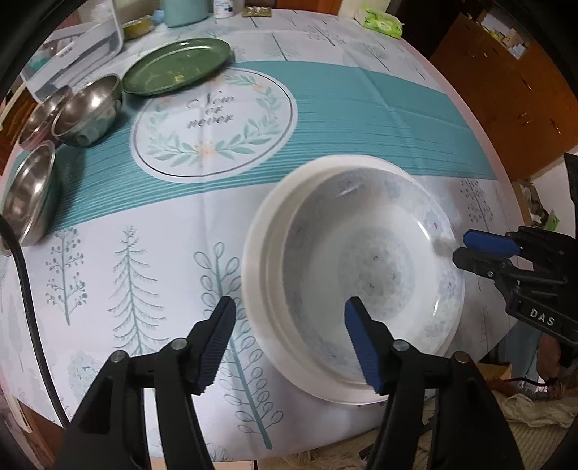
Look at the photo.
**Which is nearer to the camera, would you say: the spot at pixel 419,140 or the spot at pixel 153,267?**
spot at pixel 153,267

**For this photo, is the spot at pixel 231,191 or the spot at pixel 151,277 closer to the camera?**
spot at pixel 151,277

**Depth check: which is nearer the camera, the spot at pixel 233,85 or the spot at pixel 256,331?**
spot at pixel 256,331

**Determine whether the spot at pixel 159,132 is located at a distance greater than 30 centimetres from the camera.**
No.

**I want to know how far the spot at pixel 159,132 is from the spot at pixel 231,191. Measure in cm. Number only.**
12.3

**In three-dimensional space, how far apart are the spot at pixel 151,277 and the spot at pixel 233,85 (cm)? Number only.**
24.6

